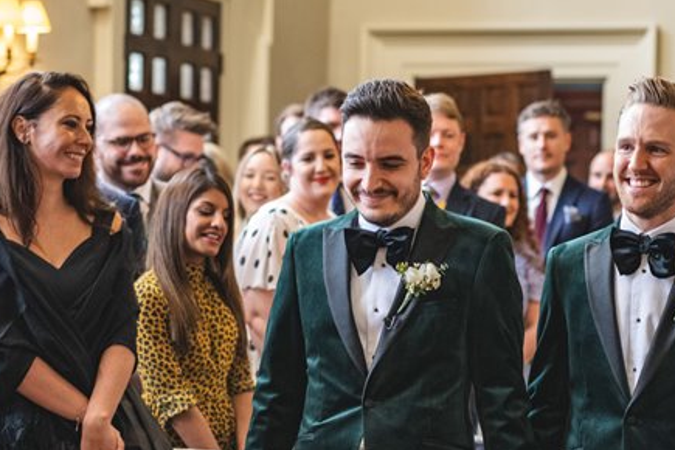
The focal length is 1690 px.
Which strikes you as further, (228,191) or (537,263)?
(537,263)

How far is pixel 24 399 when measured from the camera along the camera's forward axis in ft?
13.2

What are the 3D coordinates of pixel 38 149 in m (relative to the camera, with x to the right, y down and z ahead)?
(-0.71, -0.18, 4.10)

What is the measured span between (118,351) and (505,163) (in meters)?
3.06

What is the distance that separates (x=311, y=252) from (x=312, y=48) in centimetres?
845

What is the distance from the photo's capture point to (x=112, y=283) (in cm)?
416

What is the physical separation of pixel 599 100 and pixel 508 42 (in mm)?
760

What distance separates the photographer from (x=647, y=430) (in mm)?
3343

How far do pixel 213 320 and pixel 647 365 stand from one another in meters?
1.89

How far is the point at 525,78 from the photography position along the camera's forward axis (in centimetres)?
1120

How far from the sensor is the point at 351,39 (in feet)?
39.6

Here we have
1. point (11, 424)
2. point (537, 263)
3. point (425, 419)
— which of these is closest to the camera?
point (425, 419)

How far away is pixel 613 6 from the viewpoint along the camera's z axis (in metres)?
11.4

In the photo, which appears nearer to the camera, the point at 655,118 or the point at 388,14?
the point at 655,118

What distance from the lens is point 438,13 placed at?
11813 mm

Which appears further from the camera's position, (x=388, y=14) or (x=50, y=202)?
(x=388, y=14)

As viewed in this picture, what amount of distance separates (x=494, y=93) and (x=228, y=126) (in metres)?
1.81

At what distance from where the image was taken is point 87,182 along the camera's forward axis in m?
4.19

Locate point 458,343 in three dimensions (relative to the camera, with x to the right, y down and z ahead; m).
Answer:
(0.24, 0.24, 3.39)

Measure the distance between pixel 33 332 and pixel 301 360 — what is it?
2.52ft

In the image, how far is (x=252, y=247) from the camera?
5.45 meters

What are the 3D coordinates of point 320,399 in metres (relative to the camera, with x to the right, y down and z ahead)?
(-0.03, 0.36, 3.45)

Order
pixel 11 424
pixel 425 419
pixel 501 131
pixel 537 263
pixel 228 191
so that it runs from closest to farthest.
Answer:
pixel 425 419 < pixel 11 424 < pixel 228 191 < pixel 537 263 < pixel 501 131
